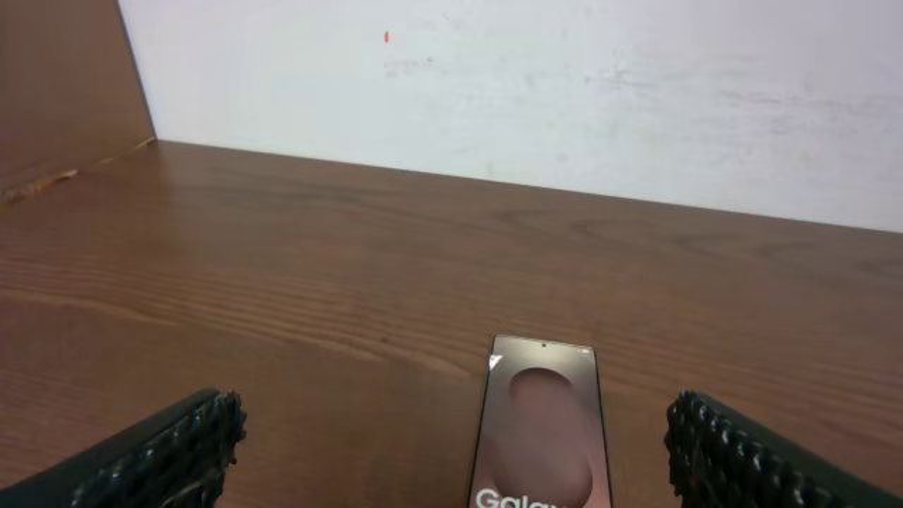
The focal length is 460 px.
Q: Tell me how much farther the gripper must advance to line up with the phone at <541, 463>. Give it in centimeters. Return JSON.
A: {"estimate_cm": 10.8}
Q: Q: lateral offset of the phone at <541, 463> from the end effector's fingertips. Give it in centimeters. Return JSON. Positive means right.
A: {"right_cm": 4.9}
